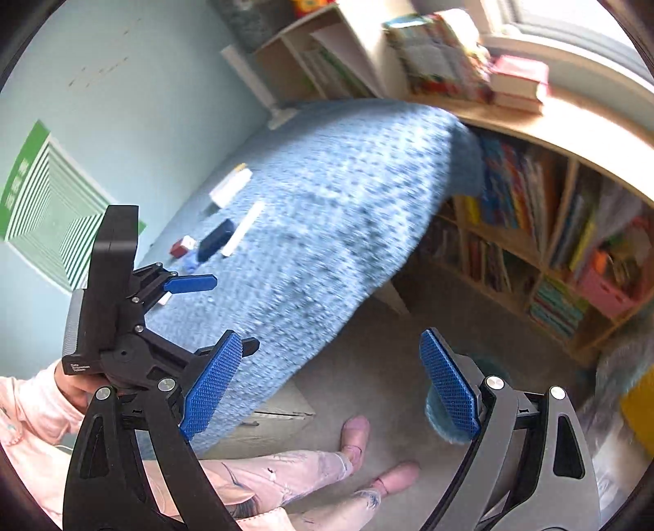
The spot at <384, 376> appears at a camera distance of 900 mm.
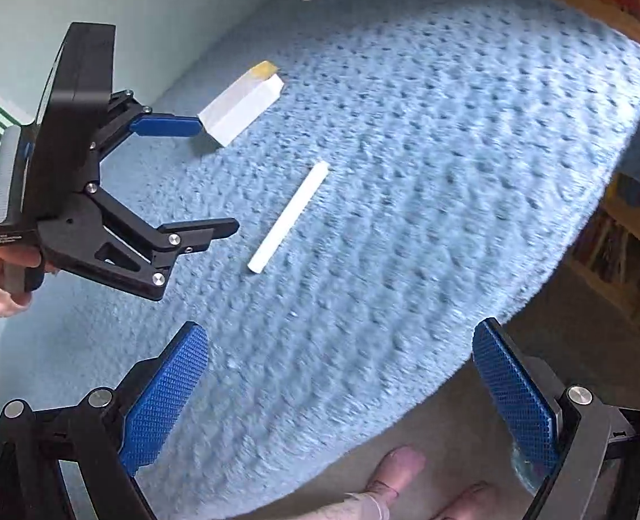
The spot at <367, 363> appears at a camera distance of 244 mm.
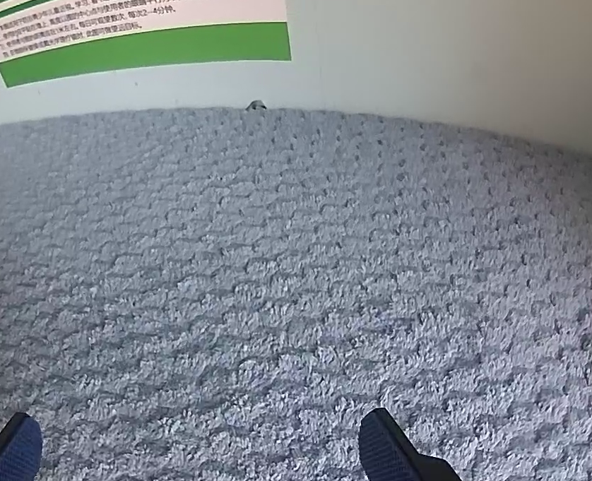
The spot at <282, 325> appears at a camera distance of 311 mm.
